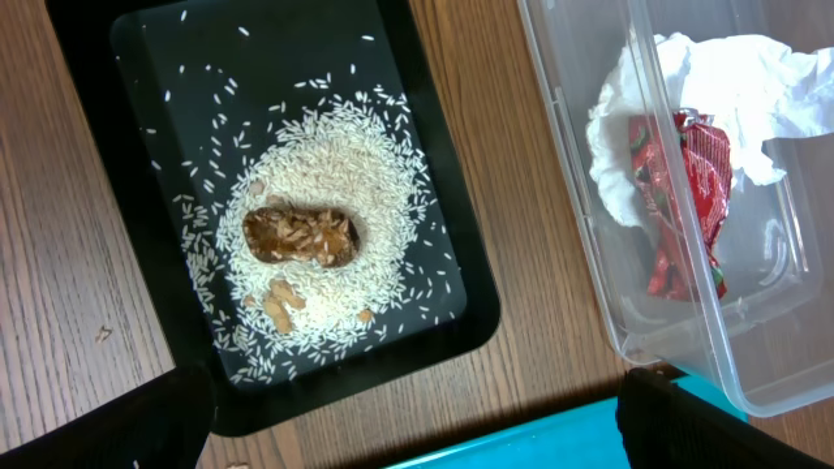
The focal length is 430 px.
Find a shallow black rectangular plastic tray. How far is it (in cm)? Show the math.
Location: (99, 28)
Opposite edges: (125, 225), (440, 112)
Apparent span = √((440 - 125)² + (225 - 112)²) = 335 px
Actual span ≈ 19.0 cm
Depth = focal length × actual span / apparent span = 430 × 19.0 / 335 = 24.4 cm
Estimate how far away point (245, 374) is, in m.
0.27
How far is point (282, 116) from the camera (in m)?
0.27
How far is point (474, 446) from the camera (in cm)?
29.4
